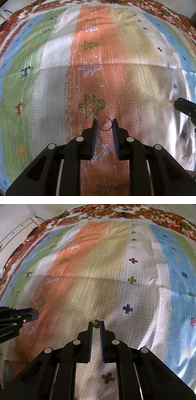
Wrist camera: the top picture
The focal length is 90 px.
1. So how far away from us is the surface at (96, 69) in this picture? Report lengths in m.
0.163 m.
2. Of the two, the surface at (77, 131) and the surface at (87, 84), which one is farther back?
The surface at (87, 84).
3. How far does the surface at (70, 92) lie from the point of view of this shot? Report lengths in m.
0.146 m.
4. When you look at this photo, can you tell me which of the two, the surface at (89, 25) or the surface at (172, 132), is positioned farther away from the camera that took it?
The surface at (89, 25).
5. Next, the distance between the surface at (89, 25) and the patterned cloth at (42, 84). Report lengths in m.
0.203 m.
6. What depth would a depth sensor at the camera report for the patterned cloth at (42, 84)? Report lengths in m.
0.146 m.
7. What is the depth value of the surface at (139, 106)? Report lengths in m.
0.145 m.
